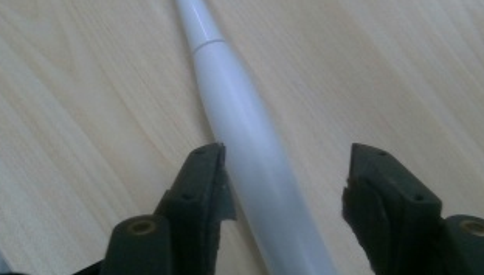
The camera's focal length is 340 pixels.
Which one is deeper in the image, the handle @ <238, 106> or point <292, 49>? Answer in a sentence.
=> Of point <292, 49> and the handle @ <238, 106>, the one sitting further away is point <292, 49>.
Report the depth value at point <354, 83>. Report lengths in centimeters. Answer in a sentence.
=> Measured from the camera, point <354, 83> is 16.9 cm away.
How much distance separates the camera from point <152, 142> in centimeters? Answer in a sentence.
=> The camera is separated from point <152, 142> by 15.4 cm.
Can you measure the handle @ <238, 106> to point <292, 49> in centimeters? Answer in a sentence.
=> The estimated distance from point <292, 49> to the handle @ <238, 106> is 5.1 cm.
